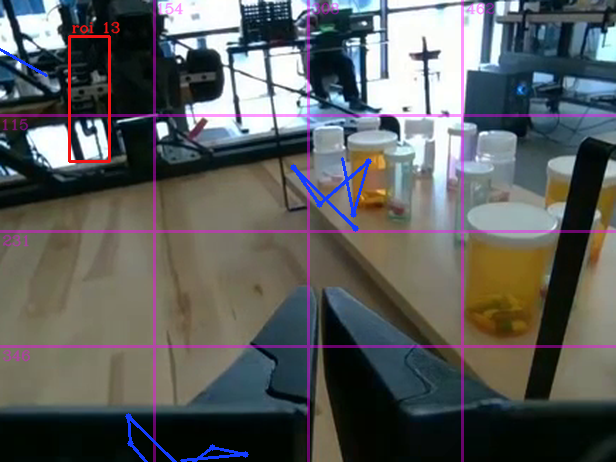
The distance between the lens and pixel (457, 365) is 26.9 cm.
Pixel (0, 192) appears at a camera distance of 64.8 cm.
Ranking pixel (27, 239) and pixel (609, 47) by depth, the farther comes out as pixel (609, 47).
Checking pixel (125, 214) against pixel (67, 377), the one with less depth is pixel (67, 377).
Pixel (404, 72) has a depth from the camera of 428.0 cm.
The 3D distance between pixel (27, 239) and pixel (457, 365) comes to 51.3 cm.
